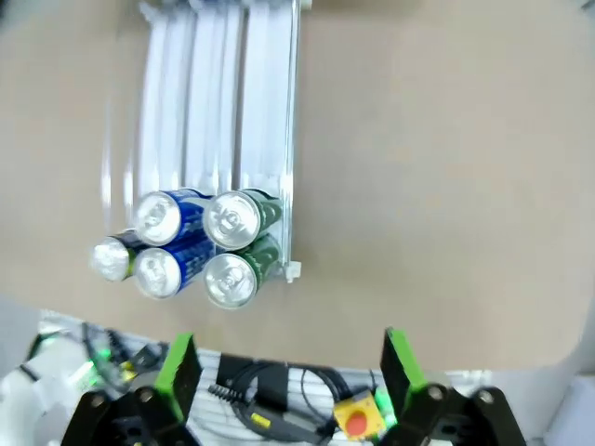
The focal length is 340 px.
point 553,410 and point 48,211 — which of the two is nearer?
point 48,211

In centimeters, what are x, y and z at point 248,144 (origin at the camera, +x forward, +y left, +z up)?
(41.0, 6.2, 10.7)

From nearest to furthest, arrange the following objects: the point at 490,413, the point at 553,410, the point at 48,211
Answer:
1. the point at 490,413
2. the point at 48,211
3. the point at 553,410

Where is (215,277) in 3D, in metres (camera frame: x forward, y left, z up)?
(0.294, 0.074, -0.042)

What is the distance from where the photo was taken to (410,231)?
0.41m

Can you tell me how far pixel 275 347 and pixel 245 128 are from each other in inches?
11.60

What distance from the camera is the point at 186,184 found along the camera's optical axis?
42.6cm

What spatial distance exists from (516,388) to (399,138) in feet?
5.27

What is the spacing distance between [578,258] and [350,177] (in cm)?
37.4

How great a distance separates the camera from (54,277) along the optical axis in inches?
19.21

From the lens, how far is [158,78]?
41.1 cm

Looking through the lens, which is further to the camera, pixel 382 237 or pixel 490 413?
pixel 382 237

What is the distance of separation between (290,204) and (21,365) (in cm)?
65.3

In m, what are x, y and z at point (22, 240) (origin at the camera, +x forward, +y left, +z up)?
(0.489, 0.521, -0.018)

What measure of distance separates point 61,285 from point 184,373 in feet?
1.75

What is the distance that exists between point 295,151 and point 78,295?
0.43 m

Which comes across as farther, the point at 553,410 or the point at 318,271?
the point at 553,410

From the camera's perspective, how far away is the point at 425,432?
77mm

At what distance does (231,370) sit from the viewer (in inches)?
24.03

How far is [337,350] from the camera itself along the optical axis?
1.449 feet

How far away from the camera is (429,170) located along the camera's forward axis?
1.296 feet

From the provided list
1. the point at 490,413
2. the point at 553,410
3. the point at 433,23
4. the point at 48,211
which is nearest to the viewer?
the point at 490,413

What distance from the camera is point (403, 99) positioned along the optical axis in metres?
0.39
